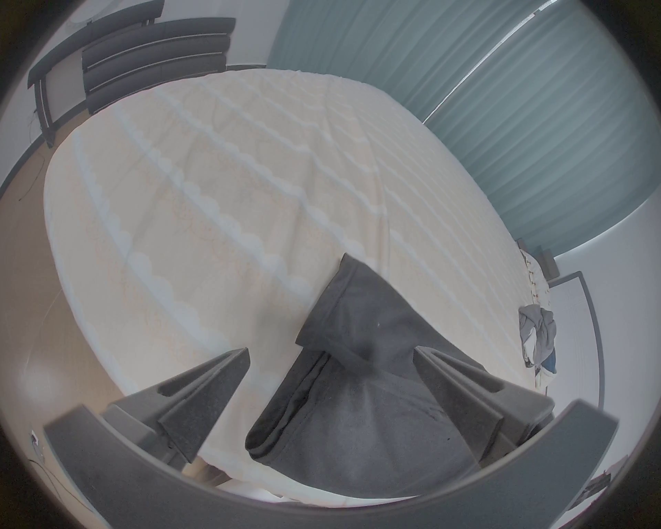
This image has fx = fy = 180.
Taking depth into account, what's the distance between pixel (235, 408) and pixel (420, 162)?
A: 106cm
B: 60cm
B
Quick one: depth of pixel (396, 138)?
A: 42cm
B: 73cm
A
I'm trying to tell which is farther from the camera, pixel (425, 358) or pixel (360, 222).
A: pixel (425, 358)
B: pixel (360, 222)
B
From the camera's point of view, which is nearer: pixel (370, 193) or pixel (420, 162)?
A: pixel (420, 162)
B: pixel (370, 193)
B
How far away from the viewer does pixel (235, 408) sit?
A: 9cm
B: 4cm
A
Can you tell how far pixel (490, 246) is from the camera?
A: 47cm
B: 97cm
A
